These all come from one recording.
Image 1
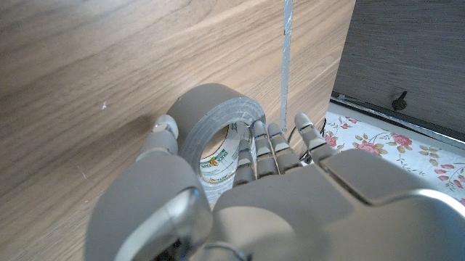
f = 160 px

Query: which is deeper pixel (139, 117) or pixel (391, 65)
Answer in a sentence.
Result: The farther one is pixel (391, 65).
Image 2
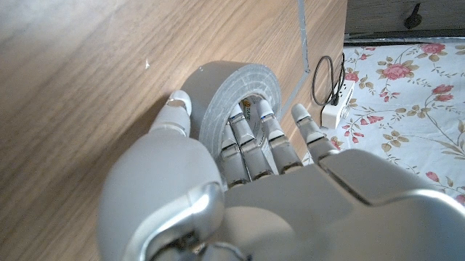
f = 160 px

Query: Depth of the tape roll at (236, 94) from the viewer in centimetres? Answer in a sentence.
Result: I'd estimate 11.9 centimetres.
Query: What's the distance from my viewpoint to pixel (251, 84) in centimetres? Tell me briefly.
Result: About 12.5 centimetres.
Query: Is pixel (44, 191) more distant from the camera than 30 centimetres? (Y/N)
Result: N
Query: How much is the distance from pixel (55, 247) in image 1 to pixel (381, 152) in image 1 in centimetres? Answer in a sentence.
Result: They're about 81.1 centimetres apart.
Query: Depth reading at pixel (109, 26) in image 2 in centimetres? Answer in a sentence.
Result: It's about 10.9 centimetres away.
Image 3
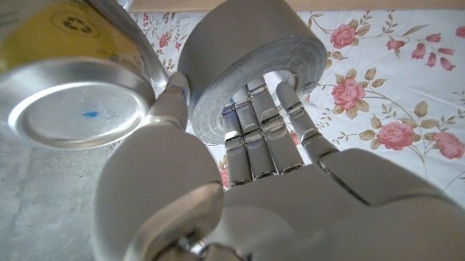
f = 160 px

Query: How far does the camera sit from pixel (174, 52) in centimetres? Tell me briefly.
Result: Estimated at 59.9 centimetres.
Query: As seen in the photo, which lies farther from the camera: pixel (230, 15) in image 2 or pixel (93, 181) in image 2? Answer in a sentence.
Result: Pixel (230, 15) in image 2 is the more distant one.
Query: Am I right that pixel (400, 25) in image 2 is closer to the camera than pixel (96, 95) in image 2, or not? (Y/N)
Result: N
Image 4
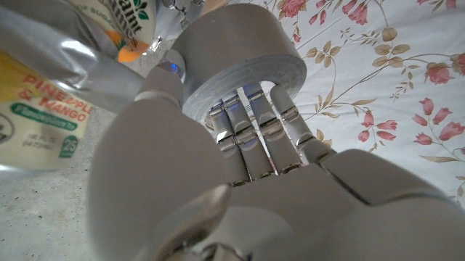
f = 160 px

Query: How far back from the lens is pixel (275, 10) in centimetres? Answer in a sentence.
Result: The depth is 45.3 centimetres.
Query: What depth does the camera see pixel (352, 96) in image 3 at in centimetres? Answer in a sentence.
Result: Its depth is about 33.9 centimetres.
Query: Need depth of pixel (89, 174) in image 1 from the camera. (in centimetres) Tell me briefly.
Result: Depth: 15.4 centimetres.
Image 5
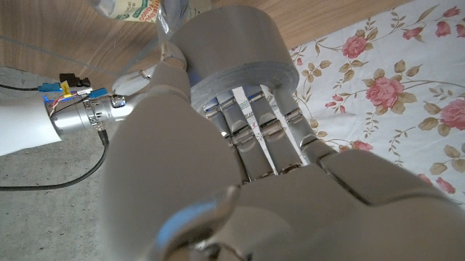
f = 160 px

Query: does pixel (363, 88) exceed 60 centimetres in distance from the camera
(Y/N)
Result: N
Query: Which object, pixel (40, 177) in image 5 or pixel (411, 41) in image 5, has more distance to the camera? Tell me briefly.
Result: Pixel (40, 177) in image 5, by depth.
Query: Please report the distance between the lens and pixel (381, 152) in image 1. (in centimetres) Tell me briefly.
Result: Around 56.2 centimetres.
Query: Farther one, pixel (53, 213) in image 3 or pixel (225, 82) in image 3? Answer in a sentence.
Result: Pixel (53, 213) in image 3 is further away.
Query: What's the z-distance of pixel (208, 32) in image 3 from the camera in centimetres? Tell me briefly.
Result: 9.9 centimetres from the camera.
